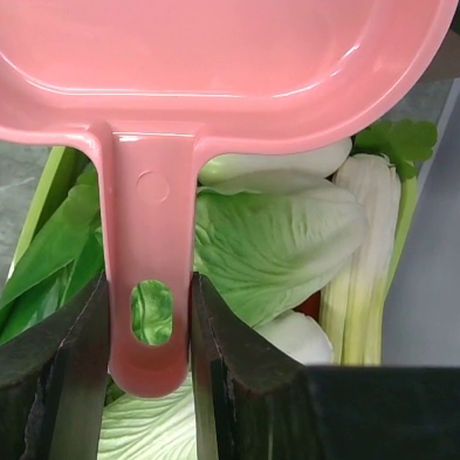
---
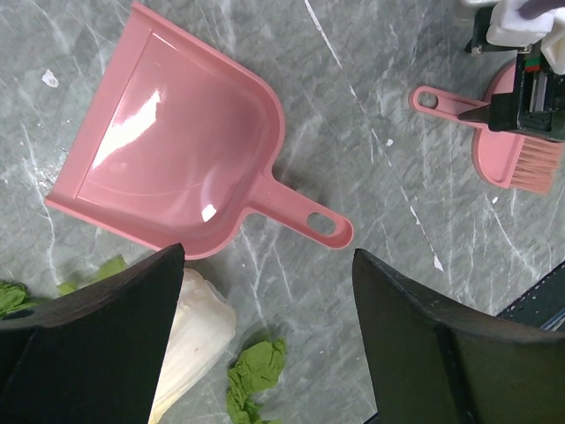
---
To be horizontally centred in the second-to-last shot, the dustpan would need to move right.
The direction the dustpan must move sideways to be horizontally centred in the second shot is right.
